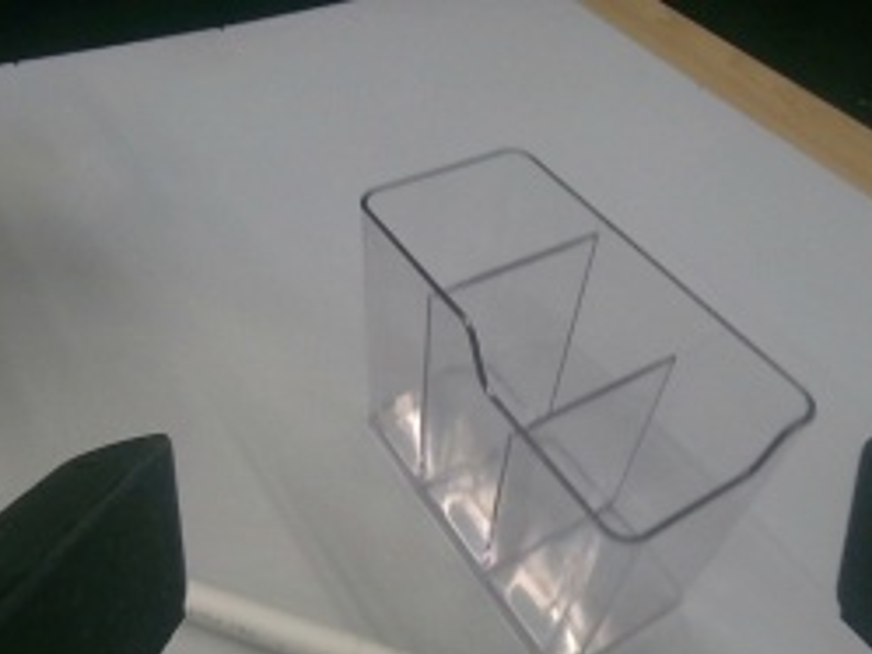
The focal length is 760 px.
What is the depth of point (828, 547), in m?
0.279
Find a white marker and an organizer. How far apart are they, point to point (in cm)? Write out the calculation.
White marker: at (222, 613), depth: about 24.2 cm
Organizer: at (583, 414), depth: about 21.2 cm
Gap across the image: about 12.6 cm
Depth gap = 24.2 - 21.2 = 3.0 cm
Distance = sqrt(gap across the image^2 + depth gap^2) = sqrt(12.6^2 + 3.0^2) = 13.0 cm
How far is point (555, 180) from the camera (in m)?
0.237
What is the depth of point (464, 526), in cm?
25.5
